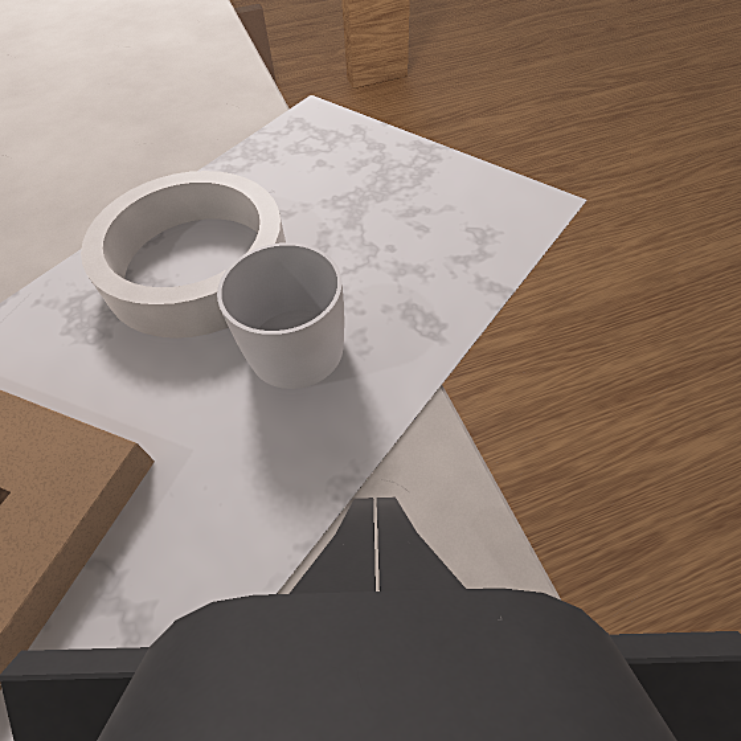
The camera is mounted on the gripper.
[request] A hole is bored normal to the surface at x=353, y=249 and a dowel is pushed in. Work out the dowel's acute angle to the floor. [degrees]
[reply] 90
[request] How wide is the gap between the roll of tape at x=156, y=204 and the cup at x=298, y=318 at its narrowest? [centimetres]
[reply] 0.8
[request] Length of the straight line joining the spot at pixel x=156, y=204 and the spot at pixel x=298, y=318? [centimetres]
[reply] 10.8
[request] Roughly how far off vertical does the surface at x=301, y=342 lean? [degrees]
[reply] 1
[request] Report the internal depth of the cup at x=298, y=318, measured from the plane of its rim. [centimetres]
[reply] 3.9
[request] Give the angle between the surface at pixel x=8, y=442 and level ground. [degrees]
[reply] 0
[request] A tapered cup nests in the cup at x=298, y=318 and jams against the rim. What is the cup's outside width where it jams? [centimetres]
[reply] 4.6
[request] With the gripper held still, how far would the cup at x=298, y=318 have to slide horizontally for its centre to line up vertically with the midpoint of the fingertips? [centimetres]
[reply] 9.6
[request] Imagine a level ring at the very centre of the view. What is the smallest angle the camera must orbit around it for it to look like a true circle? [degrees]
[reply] 34
